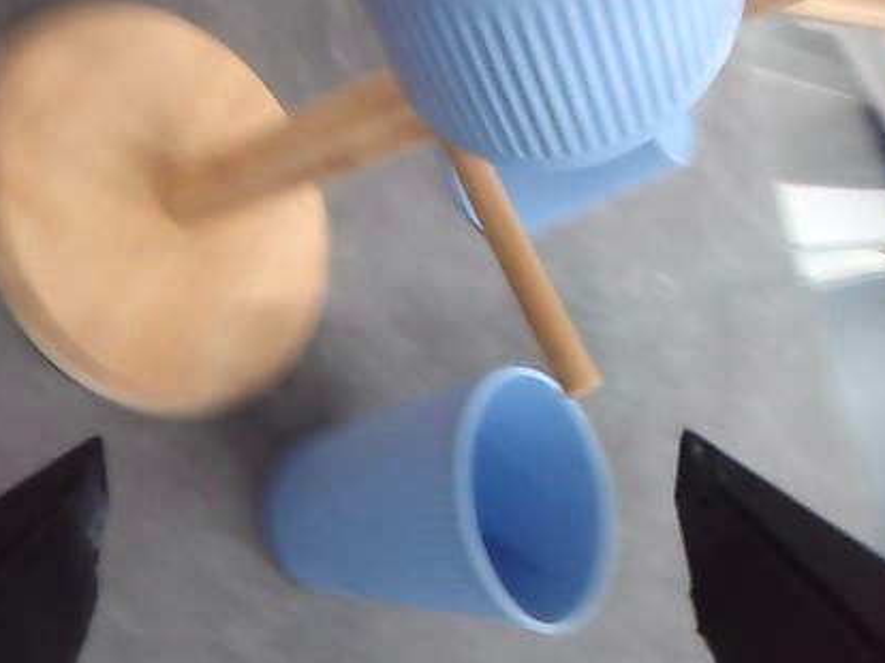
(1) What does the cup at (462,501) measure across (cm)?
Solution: It's about 7.4 cm across.
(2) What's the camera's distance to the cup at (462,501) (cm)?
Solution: The depth is 29.1 cm.
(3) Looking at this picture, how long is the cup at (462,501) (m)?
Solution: Around 0.127 m, longest side.
